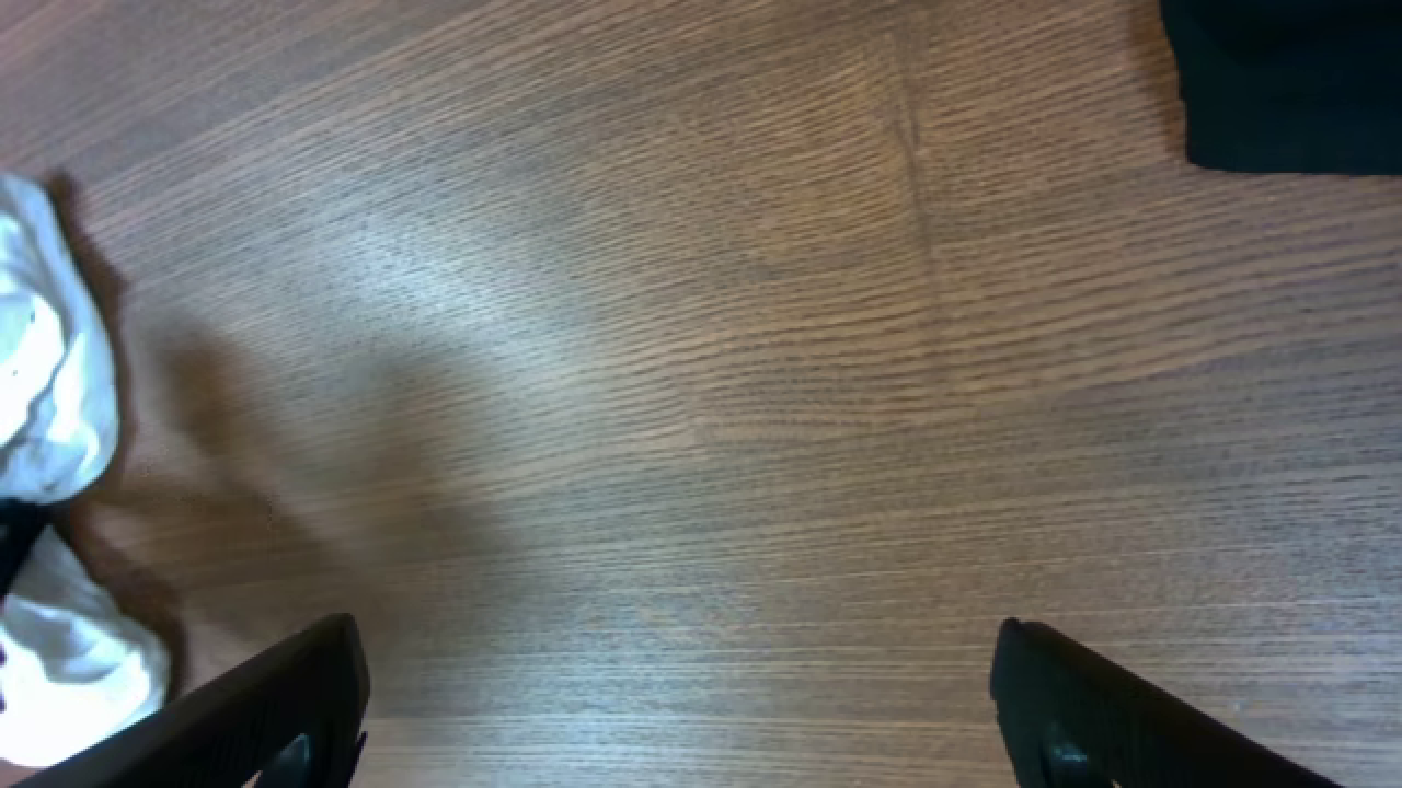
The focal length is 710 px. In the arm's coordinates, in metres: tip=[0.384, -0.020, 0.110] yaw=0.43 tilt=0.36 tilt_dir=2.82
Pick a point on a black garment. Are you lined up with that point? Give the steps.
Black garment: at (1286, 62)
Where the gripper would land: (806, 436)
Gap right in the image ≈ 0.104 m
Gap up in the image ≈ 0.094 m
Image right, in the arm's axes = (cos(yaw), sin(yaw)) = (cos(0.43), sin(0.43)) = (0.909, 0.417)
Image up, in the arm's axes = (-sin(yaw), cos(yaw)) = (-0.417, 0.909)
Move = gap right · image right + gap up · image up = 0.104 · (0.909, 0.417) + 0.094 · (-0.417, 0.909) = (0.055, 0.129) m
Goal = tip + move = (0.384, -0.020) + (0.055, 0.129) = (0.439, 0.109) m
Length of the move = √(0.055² + 0.129²) = 0.140 m
Lined up (within 0.02 m)? 0.140 ≥ 0.02, so no
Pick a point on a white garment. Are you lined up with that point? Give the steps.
White garment: at (84, 670)
Where the gripper would land: (806, 436)
Gap right in the image ≈ -0.308 m
Gap up in the image ≈ -0.125 m
Image right, in the arm's axes = (cos(yaw), sin(yaw)) = (cos(0.43), sin(0.43)) = (0.909, 0.417)
Image up, in the arm's axes = (-sin(yaw), cos(yaw)) = (-0.417, 0.909)
Move = gap right · image right + gap up · image up = -0.308 · (0.909, 0.417) + (-0.125) · (-0.417, 0.909) = (-0.228, -0.242) m
Goal = tip + move = (0.384, -0.020) + (-0.228, -0.242) = (0.156, -0.262) m
Length of the move = √((-0.228)² + (-0.242)²) = 0.332 m
Lined up (within 0.02 m)? 0.332 ≥ 0.02, so no
